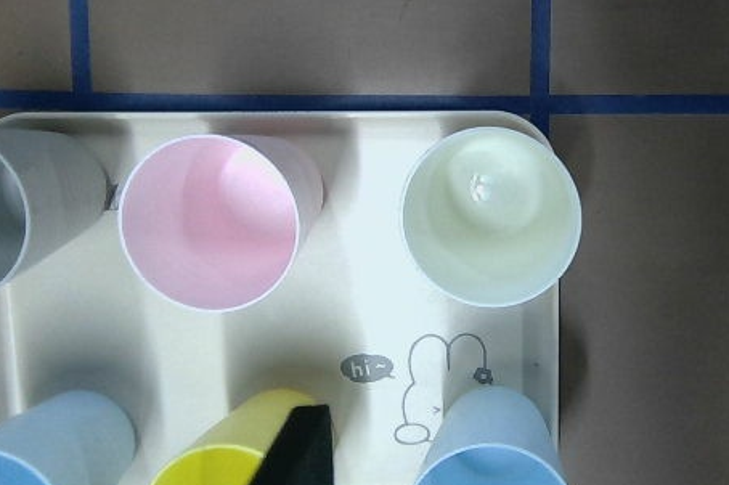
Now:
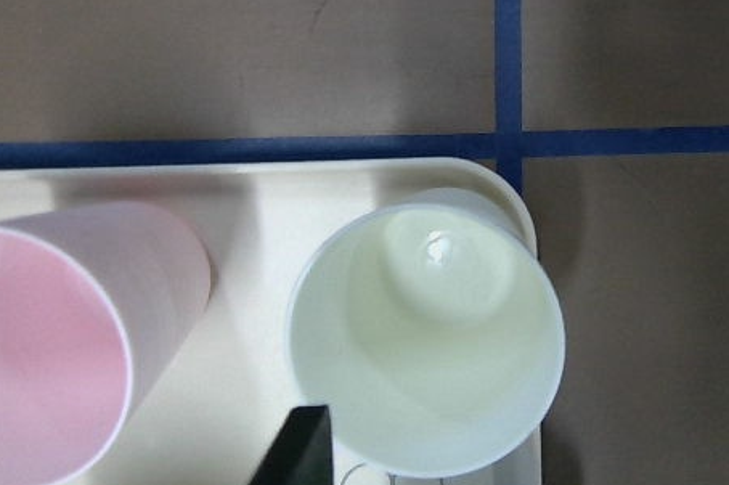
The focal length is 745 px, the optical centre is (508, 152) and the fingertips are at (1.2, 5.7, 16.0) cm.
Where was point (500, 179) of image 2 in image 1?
[533, 126]
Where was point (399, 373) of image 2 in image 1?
[462, 253]
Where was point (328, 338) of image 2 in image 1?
[420, 225]
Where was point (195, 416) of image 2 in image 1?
[306, 296]
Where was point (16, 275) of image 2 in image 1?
[198, 178]
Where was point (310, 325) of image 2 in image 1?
[411, 213]
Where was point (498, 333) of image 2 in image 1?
[530, 237]
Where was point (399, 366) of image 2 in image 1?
[462, 250]
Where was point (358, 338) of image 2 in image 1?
[437, 231]
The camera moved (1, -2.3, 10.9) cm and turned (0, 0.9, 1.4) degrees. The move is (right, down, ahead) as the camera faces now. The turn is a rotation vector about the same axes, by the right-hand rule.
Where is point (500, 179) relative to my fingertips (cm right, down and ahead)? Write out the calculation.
In image 1: (533, 126)
Lens distortion: small
Corrected for the turn = (533, 126) rotated by (0, -0.9, -1.4) degrees = (521, 126)
Shift in y = 126 - 179 = -53 px
Pixels from centre = 126 - 152 = -26 px
Depth = (focal length * move down - pixels from centre * move ahead) / shift = (745 * (-2.3) - (-26) * 10.9) / (-53) = (-1713.5 - (-283.4)) / (-53) = -1430.1 / (-53) = 27.0 cm
Right of the camera = (x - centre x) * depth / focal length = (500 - 508) * 27.0 / 745 = -0.3 cm
Down from the camera = (y - centre y) * depth / focal length = (179 - 152) * 27.0 / 745 = 1.0 cm
Offset = (right, down, depth) - fingertips = (-0.3, 1.0, 27.0) - (1.2, 5.7, 16.0) = (-1.5, -4.7, 11.0) cm
Between the fingers? no
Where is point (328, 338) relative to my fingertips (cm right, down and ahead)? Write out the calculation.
In image 1: (420, 225)
Lens distortion: small
Corrected for the turn = (420, 225) rotated by (0, -0.9, -1.4) degrees = (410, 227)
Shift in y = 227 - 338 = -111 px
Pixels from centre = 227 - 152 = 75 px
Depth = (focal length * move down - pixels from centre * move ahead) / shift = (745 * (-2.3) - 75 * 10.9) / (-111) = (-1713.5 - 817.5) / (-111) = -2531 / (-111) = 22.8 cm
Right of the camera = (x - centre x) * depth / focal length = (328 - 508) * 22.8 / 745 = -5.5 cm
Down from the camera = (y - centre y) * depth / focal length = (338 - 152) * 22.8 / 745 = 5.7 cm
Offset = (right, down, depth) - fingertips = (-5.5, 5.7, 22.8) - (1.2, 5.7, 16.0) = (-6.7, 0.0, 6.8) cm
Between the fingers? no
